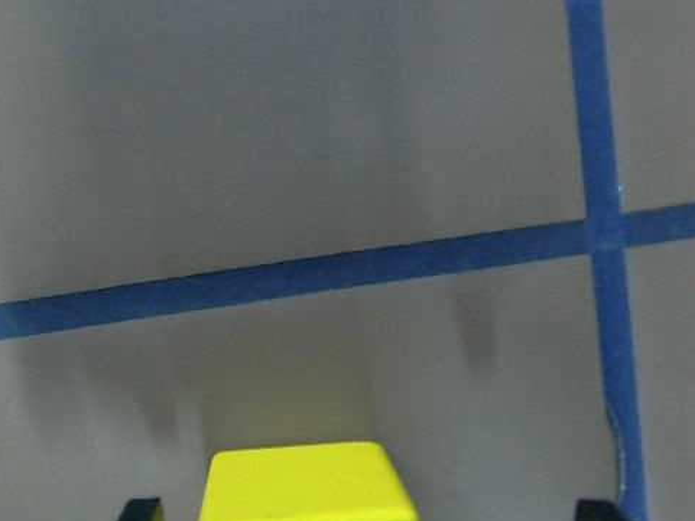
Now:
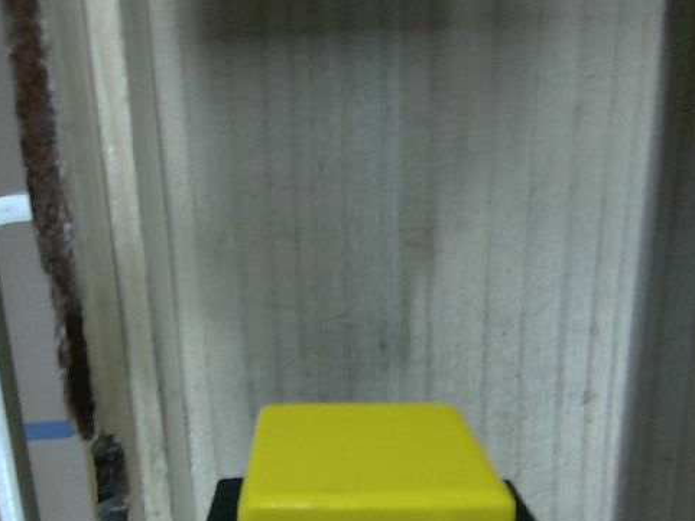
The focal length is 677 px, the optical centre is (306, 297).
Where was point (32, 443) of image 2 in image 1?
out of view
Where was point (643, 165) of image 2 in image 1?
out of view
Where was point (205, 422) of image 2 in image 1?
out of view
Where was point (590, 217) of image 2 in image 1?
out of view
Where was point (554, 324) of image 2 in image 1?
out of view
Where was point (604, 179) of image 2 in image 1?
out of view
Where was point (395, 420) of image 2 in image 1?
moved
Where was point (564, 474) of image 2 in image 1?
out of view
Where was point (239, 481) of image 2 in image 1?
on the gripper
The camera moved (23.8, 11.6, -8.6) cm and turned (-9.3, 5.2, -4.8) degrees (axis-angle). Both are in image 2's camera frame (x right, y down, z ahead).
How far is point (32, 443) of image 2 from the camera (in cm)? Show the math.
Match in image 1: out of view, so can't triangulate
Depth by eye ≈ 36.5 cm
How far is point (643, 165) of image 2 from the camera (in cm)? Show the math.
Match in image 1: out of view, so can't triangulate
Depth by eye ≈ 22.1 cm
